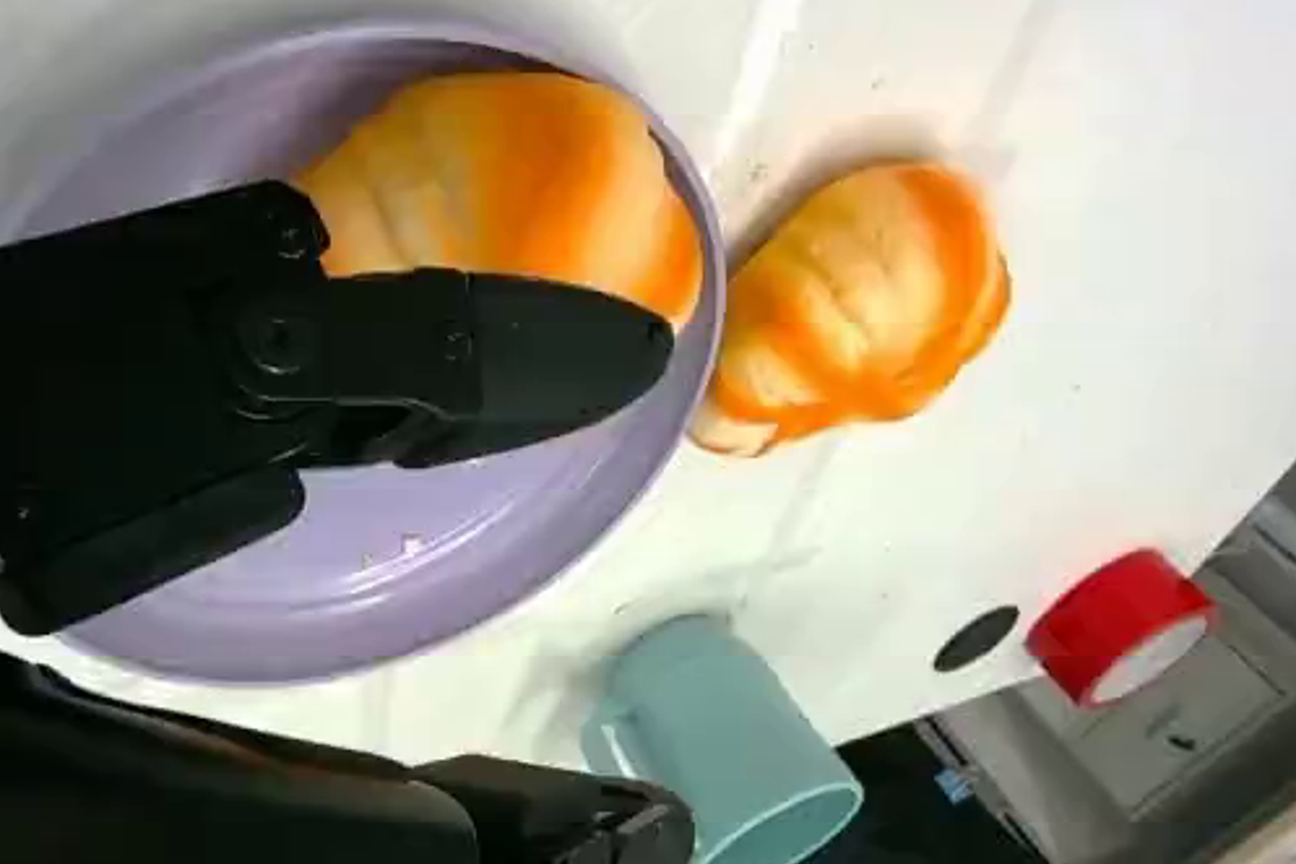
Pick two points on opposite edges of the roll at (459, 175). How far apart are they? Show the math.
True span ≈ 7.7 cm
Edges: (324, 155), (687, 209)
Span in pixels = sqrt((687 - 324)^2 + (209 - 155)^2) = 367 px
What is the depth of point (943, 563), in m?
0.492
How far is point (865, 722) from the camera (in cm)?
60.8
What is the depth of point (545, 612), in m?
0.385
